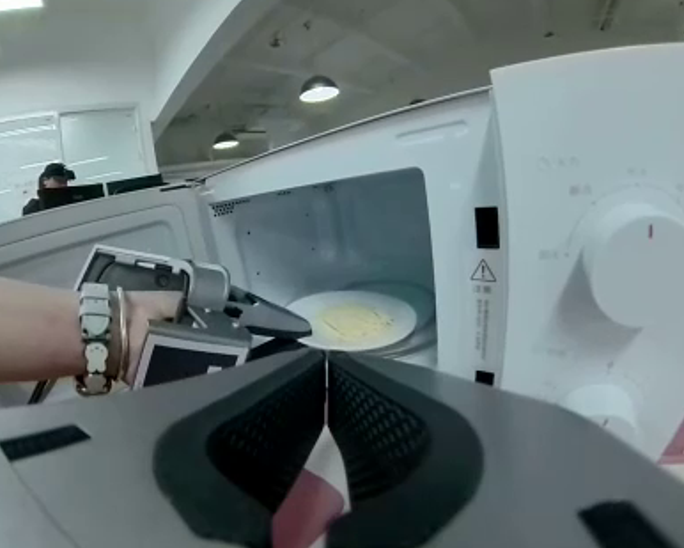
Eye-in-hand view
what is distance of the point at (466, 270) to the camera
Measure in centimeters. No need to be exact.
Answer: Looks like 14 centimeters.
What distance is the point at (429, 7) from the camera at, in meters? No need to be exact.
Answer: That's 2.33 meters.
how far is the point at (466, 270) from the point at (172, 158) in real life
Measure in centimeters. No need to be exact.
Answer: About 566 centimeters.
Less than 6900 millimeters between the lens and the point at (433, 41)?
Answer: Yes
